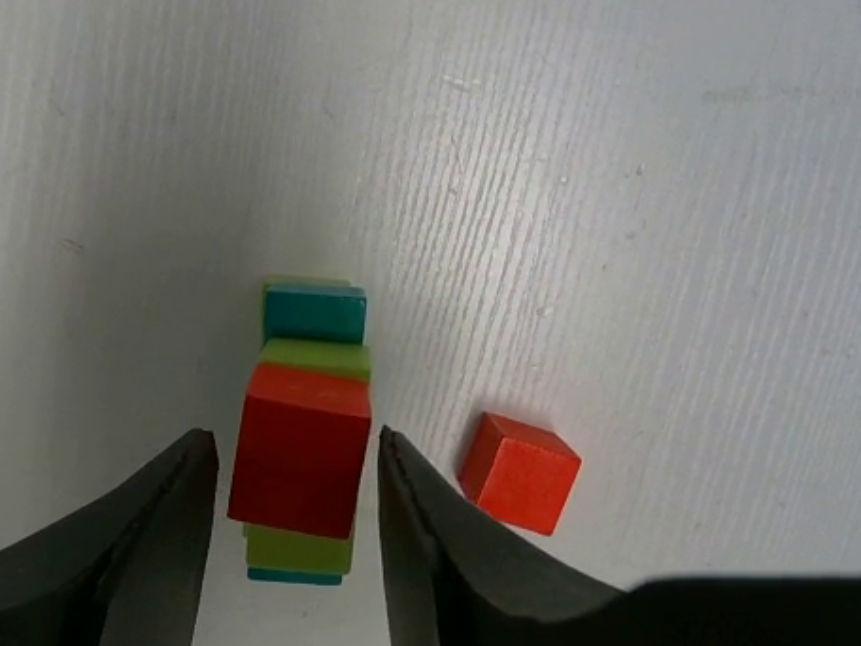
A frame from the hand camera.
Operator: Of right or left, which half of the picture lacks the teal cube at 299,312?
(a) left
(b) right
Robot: b
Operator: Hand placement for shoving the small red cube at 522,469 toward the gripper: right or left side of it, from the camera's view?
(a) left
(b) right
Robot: b
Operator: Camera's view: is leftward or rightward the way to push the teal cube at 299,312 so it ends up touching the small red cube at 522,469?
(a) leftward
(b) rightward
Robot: b
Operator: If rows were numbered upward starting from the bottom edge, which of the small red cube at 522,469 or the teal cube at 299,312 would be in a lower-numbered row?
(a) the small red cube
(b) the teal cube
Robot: a
